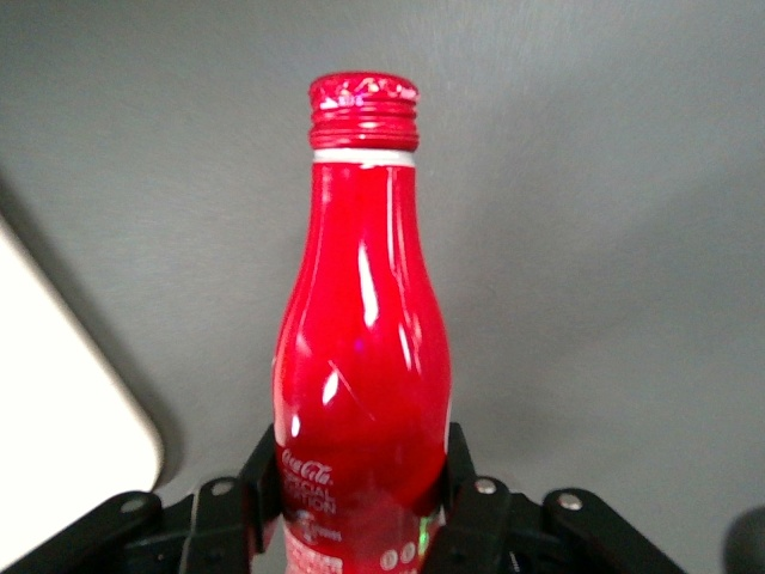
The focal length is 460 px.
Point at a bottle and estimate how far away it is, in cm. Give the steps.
Pixel: (362, 377)
Opposite edges: (282, 322), (442, 322)
Span in pixels = 442 − 282 = 160 px
True span ≈ 4.0 cm
Depth = focal length × true span ÷ span in pixels = 460 × 4.0 ÷ 160 = 11.5 cm
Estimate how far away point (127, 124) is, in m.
0.221
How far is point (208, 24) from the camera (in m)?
0.212
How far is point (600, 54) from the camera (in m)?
0.212
